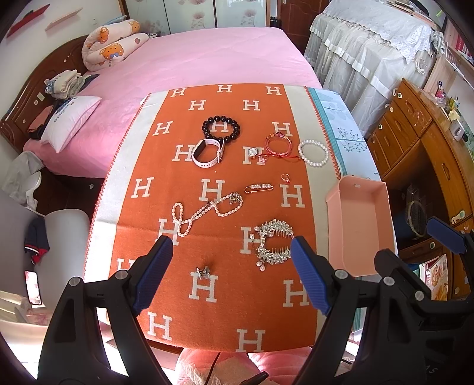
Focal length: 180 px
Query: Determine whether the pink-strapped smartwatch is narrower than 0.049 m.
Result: no
